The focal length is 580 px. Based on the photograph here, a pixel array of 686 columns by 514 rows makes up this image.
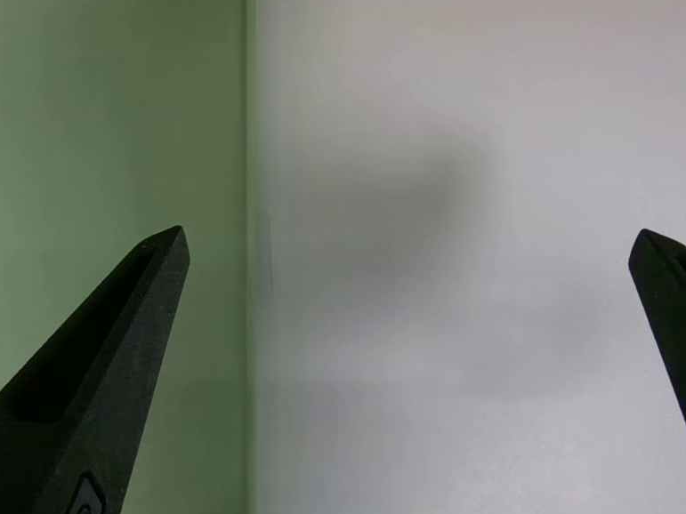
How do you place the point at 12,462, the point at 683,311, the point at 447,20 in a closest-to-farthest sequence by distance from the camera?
the point at 12,462
the point at 683,311
the point at 447,20

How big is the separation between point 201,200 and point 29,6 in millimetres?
93

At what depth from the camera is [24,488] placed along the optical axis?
0.064 meters

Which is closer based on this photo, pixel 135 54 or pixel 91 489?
pixel 91 489

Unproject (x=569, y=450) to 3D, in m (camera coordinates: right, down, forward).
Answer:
(0.086, 0.074, 0.214)

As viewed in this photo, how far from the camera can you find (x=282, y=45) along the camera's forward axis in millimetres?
212

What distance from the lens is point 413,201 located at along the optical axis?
0.698ft

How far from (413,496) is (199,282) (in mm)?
114

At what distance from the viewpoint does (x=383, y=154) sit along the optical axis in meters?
0.212

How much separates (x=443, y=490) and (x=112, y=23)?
211 mm

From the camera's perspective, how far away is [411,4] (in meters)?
0.210

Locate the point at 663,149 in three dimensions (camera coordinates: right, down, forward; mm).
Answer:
(118, -40, 210)

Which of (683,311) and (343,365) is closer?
(683,311)

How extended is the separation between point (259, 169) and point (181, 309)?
0.059 meters

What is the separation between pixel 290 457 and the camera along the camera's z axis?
21.7cm

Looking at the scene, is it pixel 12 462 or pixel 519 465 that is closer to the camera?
pixel 12 462

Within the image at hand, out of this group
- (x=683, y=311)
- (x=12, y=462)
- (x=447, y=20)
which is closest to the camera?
(x=12, y=462)

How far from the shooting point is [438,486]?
216 mm

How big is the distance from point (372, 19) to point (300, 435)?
156mm

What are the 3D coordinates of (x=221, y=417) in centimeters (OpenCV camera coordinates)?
(-4.5, 6.0, 21.6)

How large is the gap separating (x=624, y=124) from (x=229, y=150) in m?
0.145

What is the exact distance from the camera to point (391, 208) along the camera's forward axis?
0.213 m

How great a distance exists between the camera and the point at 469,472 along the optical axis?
215 mm
